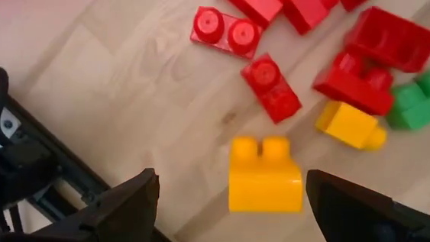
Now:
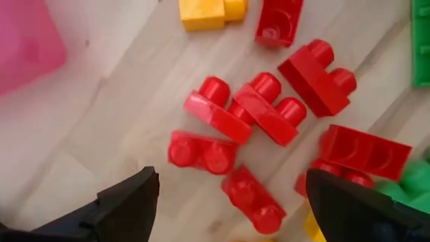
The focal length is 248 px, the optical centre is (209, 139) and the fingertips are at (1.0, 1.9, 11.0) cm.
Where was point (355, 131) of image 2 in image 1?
[388, 14]
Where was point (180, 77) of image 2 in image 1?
out of view
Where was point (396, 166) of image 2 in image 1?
[422, 56]
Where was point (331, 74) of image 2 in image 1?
out of view
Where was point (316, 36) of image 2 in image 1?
out of view
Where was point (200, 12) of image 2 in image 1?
out of view
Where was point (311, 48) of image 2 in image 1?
out of view
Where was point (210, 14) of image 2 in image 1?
out of view
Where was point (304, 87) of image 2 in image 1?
out of view
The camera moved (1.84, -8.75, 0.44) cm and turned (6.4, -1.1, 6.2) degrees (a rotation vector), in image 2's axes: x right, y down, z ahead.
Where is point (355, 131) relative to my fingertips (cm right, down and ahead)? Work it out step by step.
Match in image 1: (388, 14)
Lens distortion: small
Corrected for the turn = (388, 14) rotated by (-6.4, 1.1, -6.2) degrees = (373, 28)
Disparity in y = 28 - 131 = -103 px
Pixels from centre = 28 - 139 = -111 px
Depth = (focal length * move down - pixels from centre * move ahead) / disparity = (248 * (-8.75) - (-111) * 0.44) / (-103) = (-2170 - (-48.84)) / (-103) = -2121.16 / (-103) = 20.6 cm
Right of the camera: about 12.3 cm
Down from the camera: about -0.7 cm
From the fingertips = (right, down, depth) - fingertips = (12.3, -0.7, 20.6) - (1.0, 1.9, 11.0) = (11.3, -2.6, 9.6) cm
Between the fingers? no
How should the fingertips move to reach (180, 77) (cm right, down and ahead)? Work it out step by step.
Match in image 1: out of view, so can't triangulate
Depth: about 24.5 cm
Right of the camera = (x - centre x) * depth / focal length = (180 - 209) * 24.5 / 248 = -2.9 cm
Down from the camera = (y - centre y) * depth / focal length = (77 - 139) * 24.5 / 248 = -6.1 cm
From the fingertips = (right, down, depth) - fingertips = (-2.9, -6.1, 24.5) - (1.0, 1.9, 11.0) = (-3.9, -8.0, 13.5) cm
Between the fingers? no
